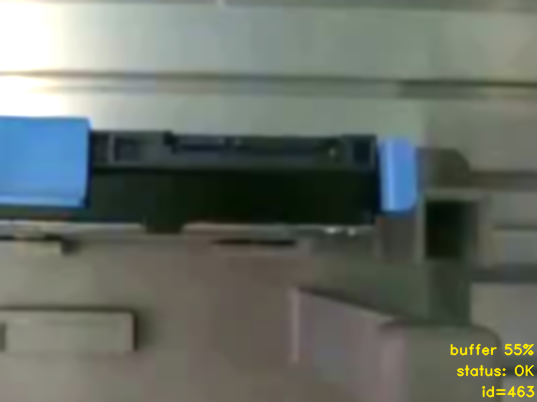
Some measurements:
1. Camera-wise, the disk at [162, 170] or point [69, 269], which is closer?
It looks like the disk at [162, 170] is nearer.
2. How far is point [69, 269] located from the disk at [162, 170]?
Looks like 15.0 cm.
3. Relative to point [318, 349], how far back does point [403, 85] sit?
Something like 5.2 cm.
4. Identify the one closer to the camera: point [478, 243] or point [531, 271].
point [478, 243]
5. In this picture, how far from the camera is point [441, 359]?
Roughly 20.1 cm from the viewpoint.
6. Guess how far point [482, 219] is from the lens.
31.3 cm, roughly.
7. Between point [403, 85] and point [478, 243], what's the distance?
Close to 8.0 cm.
